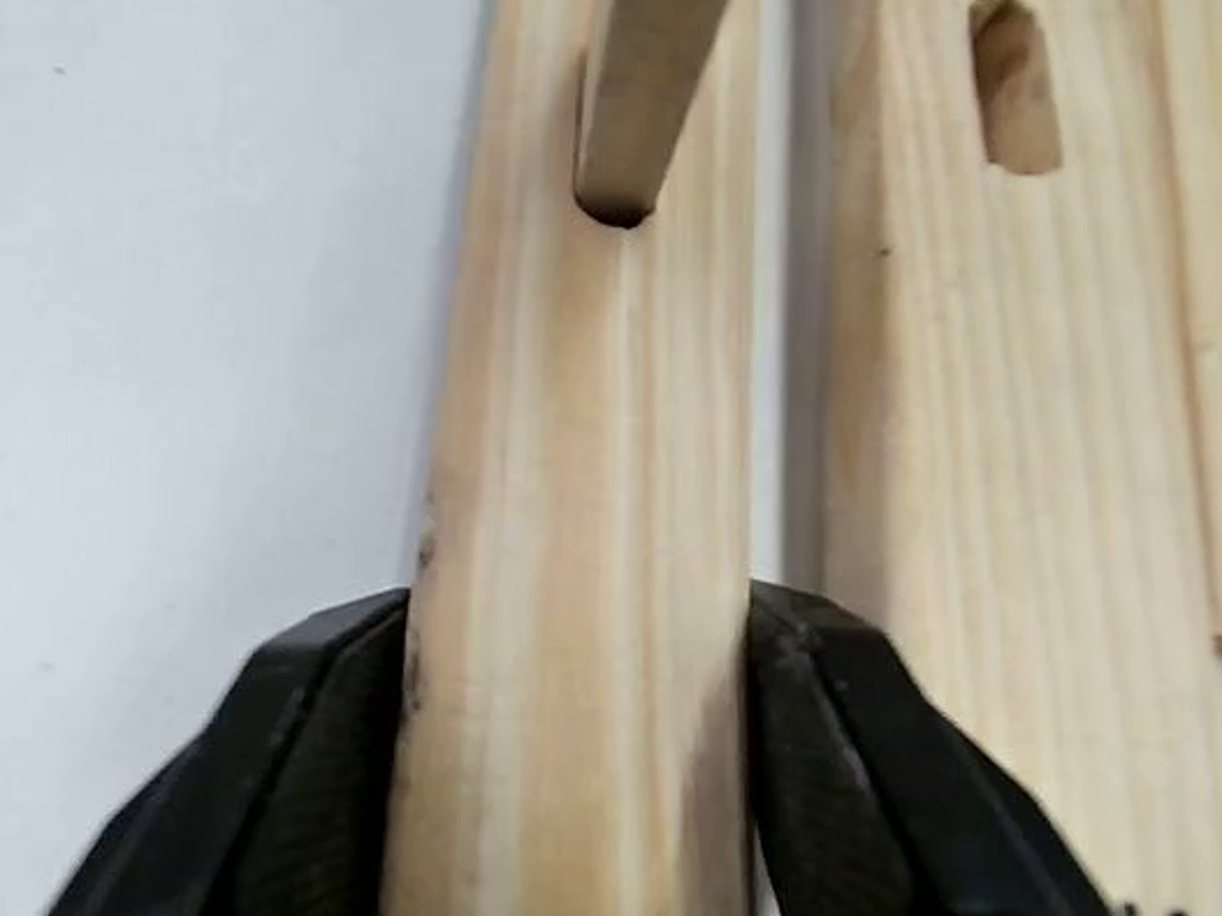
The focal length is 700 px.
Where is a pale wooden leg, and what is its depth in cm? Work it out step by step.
Pixel: (594, 425)
Endpoints: (430, 468), (747, 469)
Size in pixels = √((747 - 430)² + (469 - 468)²) = 317 px
Physical size ≈ 4.1 cm
Distance = focal length · physical size / size in pixels = 700 · 4.1 / 317 = 9.1 cm
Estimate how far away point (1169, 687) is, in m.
0.097
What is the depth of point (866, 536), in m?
0.101
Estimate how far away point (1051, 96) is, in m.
0.119
